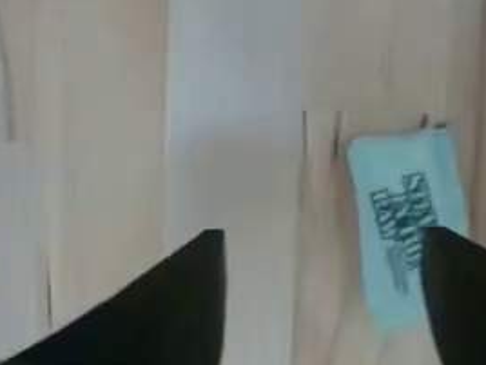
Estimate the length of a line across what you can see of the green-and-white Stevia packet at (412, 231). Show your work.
True size: about 5.8 cm
Endpoints: (401, 132), (423, 318)
Apparent size = sqrt((423 - 401)^2 + (318 - 132)^2) = 187 px
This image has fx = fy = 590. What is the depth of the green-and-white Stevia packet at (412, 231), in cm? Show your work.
Depth = focal length * true size / apparent size = 590 * 5.8 / 187 = 18.3 cm
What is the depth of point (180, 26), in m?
0.182
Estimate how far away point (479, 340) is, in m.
0.084
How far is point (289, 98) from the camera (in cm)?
18.0
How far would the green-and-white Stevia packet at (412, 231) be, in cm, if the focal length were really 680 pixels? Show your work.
Depth = focal length * true size / apparent size = 680 * 5.8 / 187 = 21.1 cm
